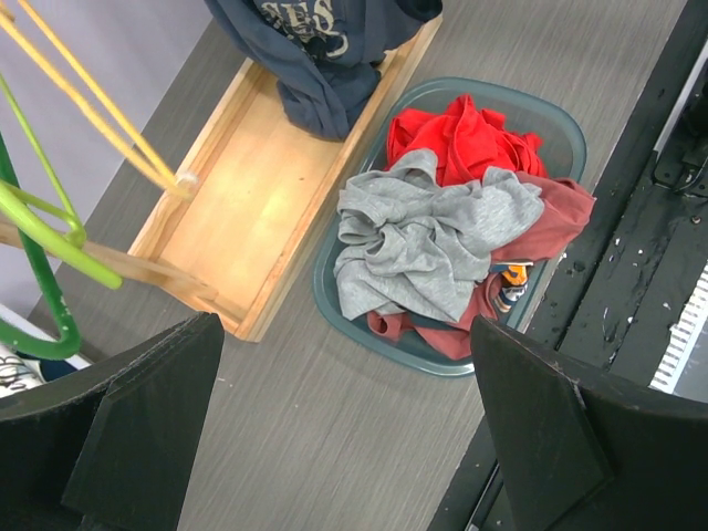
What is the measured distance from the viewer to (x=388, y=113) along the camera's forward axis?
0.571 meters

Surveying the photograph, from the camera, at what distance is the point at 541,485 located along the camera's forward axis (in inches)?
3.73

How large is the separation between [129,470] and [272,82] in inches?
28.24

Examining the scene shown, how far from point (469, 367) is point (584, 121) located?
380 millimetres

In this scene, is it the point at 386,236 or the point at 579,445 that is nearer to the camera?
the point at 579,445

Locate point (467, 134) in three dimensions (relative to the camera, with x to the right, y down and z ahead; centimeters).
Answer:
(13.0, -15.5, 50.2)

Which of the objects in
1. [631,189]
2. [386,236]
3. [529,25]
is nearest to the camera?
[386,236]

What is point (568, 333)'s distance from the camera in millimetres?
533

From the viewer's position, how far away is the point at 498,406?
0.122 m

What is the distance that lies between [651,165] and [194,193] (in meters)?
0.650

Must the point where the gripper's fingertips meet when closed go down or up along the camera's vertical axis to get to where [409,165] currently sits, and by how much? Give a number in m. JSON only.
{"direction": "up", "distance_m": 0.136}

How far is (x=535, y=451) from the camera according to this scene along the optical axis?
0.098 metres

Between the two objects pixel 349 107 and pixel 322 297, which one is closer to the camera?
pixel 322 297

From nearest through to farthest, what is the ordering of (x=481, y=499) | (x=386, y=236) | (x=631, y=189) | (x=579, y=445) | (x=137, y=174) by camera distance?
(x=579, y=445) → (x=386, y=236) → (x=481, y=499) → (x=631, y=189) → (x=137, y=174)

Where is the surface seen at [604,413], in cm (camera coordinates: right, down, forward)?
(4.2, 2.4, 7.2)

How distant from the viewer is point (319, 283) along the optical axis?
542 millimetres

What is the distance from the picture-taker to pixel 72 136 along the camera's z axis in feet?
2.161

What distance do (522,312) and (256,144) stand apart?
47.2 cm

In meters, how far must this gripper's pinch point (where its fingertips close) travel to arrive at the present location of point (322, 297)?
0.389

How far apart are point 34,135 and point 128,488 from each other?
708 millimetres

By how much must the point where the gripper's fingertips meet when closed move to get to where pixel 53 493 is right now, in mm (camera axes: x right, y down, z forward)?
(-43, 16, -84)

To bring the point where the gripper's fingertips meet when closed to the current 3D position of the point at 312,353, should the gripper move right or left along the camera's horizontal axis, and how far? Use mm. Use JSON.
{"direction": "left", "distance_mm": 55}

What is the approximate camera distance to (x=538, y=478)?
0.097m

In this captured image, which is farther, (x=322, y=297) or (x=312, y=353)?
(x=312, y=353)

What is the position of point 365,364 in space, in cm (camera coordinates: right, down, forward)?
(1.4, 12.9, 57.9)

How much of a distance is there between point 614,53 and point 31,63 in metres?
0.794

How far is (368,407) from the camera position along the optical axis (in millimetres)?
566
